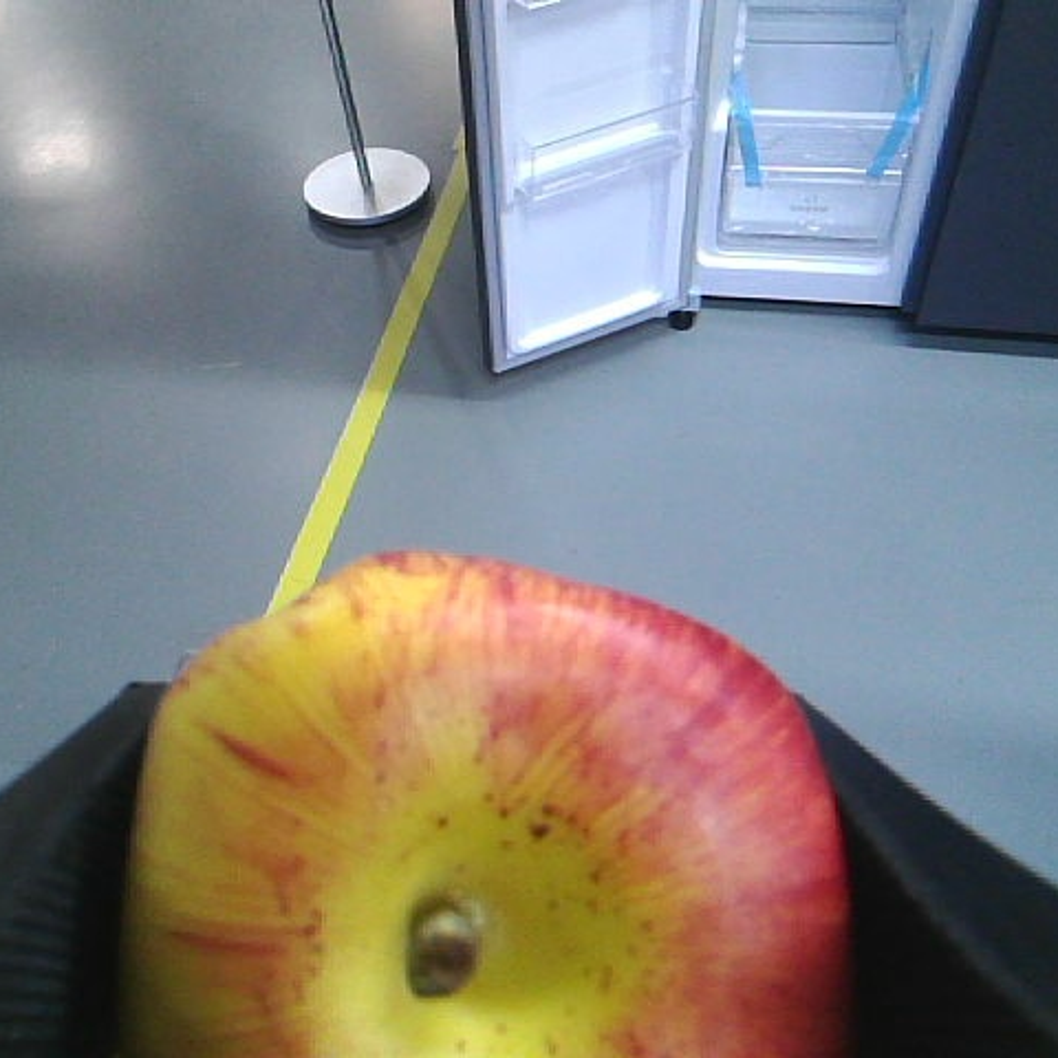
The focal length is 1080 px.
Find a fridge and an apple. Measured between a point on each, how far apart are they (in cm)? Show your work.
Fridge: pixel (675, 153), depth ≈ 164.6 cm
Apple: pixel (474, 805), depth ≈ 9.1 cm
Offset in the image plane ≈ 62.7 cm
Depth offset = 164.6 - 9.1 = 155.5 cm
Total distance = sqrt(offset in the image plane^2 + depth offset^2) = sqrt(62.7^2 + 155.5^2) = 167.7 cm
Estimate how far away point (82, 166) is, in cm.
258.3
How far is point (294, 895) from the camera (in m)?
0.088
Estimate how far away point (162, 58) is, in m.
2.959
